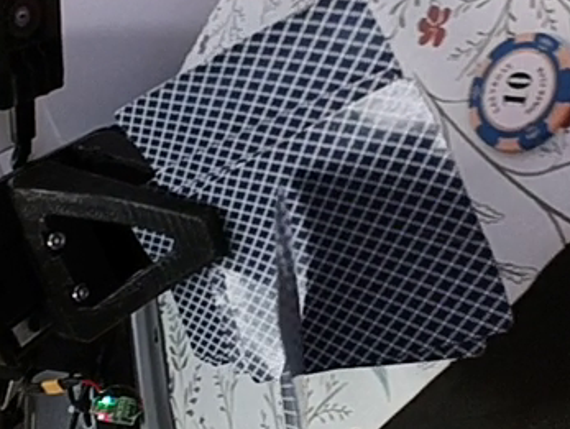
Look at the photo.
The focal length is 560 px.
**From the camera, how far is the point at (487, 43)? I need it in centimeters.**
Roughly 17.7cm.

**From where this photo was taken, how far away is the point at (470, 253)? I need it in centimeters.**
Around 11.6cm.

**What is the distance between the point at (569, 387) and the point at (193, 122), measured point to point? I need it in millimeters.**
120mm

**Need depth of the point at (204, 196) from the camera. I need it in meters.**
It's 0.163m away.

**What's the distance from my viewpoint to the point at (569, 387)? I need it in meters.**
0.124m or so.

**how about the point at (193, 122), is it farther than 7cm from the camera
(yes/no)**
yes

